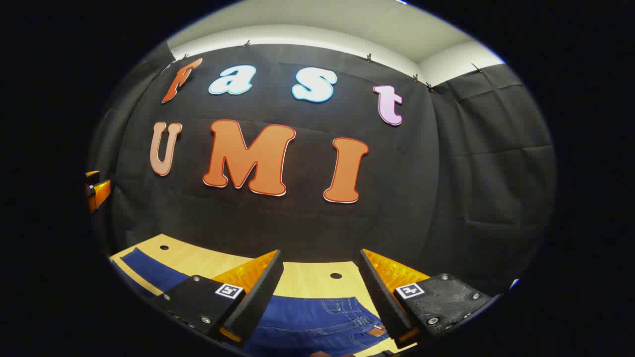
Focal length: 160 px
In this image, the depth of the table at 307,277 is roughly 21.5 in.
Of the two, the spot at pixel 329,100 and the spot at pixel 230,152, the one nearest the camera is the spot at pixel 230,152.
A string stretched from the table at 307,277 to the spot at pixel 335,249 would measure 9.5 in.
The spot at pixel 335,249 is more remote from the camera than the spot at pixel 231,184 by 5.6 in.
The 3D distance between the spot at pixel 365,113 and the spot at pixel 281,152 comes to 18.8 in.
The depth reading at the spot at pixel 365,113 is 28.3 in.
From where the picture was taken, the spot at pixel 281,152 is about 25.2 in away.
